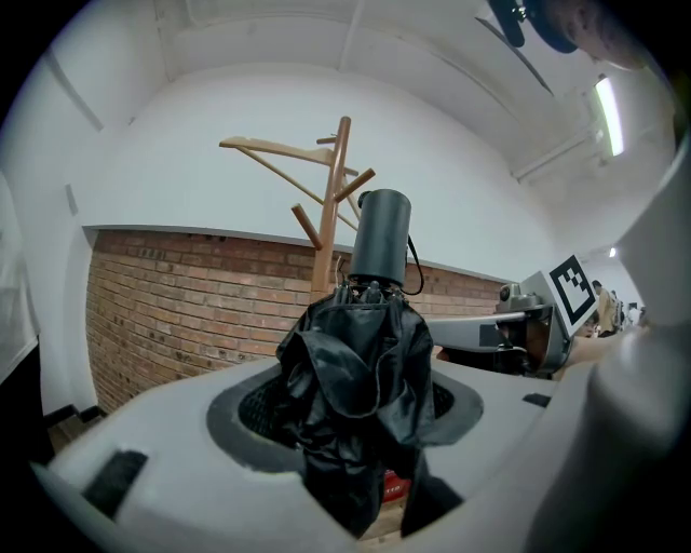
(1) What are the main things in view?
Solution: A folded black umbrella, a wooden coat stand, a wooden hanger, a gripper device with a printed marker, and some people in the background are in view.
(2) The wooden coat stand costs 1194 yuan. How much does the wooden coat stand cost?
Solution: The wooden coat stand costs 1194 yuan.
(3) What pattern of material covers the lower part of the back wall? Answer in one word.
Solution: Brick
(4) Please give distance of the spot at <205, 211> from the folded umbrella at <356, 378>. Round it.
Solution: 31 inches
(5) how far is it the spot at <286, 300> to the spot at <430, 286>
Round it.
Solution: 30 inches
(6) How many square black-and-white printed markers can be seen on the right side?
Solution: Just one
